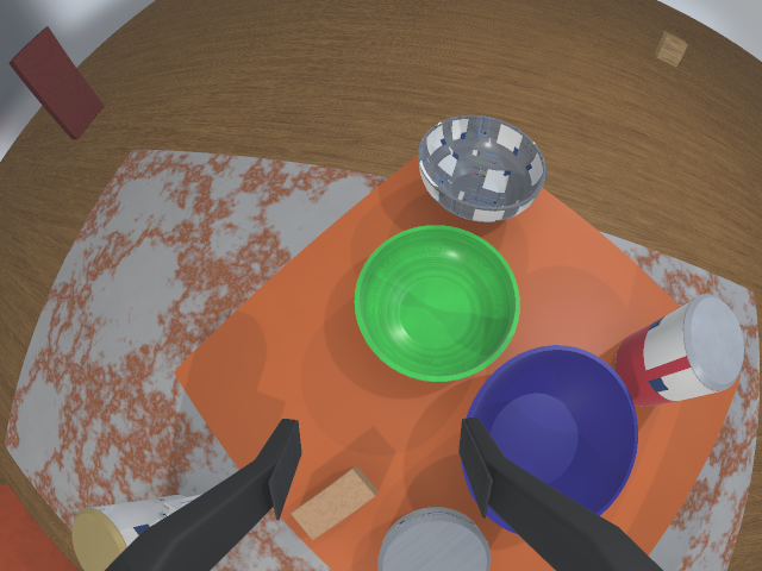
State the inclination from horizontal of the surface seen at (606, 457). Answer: 61 deg
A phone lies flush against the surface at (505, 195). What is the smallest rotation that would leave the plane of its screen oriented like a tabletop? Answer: 32 deg
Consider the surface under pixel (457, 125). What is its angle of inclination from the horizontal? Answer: 84 deg
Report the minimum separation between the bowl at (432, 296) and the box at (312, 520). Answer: 3.3 inches
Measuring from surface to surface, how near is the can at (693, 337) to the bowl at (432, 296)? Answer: 4.5 inches
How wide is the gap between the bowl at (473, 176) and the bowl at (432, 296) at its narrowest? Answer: 0.6 inches
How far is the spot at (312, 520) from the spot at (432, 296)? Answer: 8.5 inches
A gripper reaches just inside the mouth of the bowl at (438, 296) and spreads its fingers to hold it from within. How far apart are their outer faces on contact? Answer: 4.9 inches
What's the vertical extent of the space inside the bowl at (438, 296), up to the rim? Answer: 1.5 inches
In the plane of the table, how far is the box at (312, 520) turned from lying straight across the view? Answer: 40 deg
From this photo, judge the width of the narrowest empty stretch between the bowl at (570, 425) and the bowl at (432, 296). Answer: 0.3 inches
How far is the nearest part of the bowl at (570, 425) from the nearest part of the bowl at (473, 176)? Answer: 4.7 inches
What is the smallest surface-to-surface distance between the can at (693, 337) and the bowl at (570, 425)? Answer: 1.0 inches
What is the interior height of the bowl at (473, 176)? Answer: 2.1 inches
